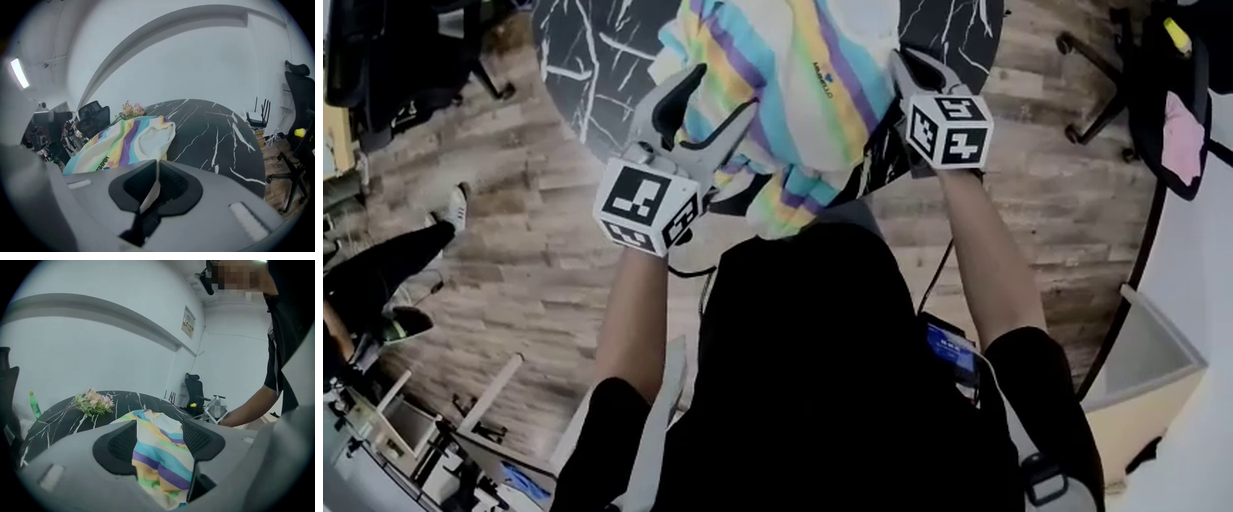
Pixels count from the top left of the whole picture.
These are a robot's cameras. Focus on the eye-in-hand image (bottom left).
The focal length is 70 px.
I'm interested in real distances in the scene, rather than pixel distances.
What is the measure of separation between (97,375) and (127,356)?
0.389 m

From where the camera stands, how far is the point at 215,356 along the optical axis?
139.2 centimetres

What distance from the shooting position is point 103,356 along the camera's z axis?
621 millimetres

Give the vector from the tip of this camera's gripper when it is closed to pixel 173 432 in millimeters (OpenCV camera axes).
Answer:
(53, 144, 156)

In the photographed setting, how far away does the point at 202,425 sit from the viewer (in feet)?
0.202

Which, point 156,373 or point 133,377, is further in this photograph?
point 156,373

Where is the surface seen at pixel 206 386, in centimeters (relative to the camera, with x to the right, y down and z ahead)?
(108.0, 6.6, 151.8)

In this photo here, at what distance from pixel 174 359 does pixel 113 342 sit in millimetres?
1048

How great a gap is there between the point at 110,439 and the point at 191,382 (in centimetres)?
160.6

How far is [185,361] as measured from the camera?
1467 millimetres

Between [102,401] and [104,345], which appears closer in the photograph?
[102,401]

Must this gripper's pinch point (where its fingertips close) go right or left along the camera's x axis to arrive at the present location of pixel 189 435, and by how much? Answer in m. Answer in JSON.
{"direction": "right", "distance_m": 0.028}

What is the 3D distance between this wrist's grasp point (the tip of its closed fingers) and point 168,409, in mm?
393

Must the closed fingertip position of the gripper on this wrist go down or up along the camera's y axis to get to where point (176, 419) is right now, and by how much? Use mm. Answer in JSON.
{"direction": "down", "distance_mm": 147}

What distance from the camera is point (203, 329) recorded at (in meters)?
1.527

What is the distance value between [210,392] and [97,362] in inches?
78.45

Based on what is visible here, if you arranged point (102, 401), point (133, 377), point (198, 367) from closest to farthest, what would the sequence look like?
point (102, 401)
point (133, 377)
point (198, 367)

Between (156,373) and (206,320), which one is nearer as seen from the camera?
(156,373)

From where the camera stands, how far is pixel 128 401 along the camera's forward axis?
0.468 metres

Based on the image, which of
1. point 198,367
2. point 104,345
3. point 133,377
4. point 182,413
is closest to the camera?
point 182,413

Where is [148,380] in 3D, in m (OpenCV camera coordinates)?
(-0.156, -0.053, 1.101)

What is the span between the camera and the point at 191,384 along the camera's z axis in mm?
1447

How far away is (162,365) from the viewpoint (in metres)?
1.197

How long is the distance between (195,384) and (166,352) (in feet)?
2.927

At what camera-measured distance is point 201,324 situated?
4.693ft

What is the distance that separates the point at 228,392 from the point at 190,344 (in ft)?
4.161

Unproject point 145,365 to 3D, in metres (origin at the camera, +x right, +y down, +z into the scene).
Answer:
(-0.183, -0.251, 0.993)
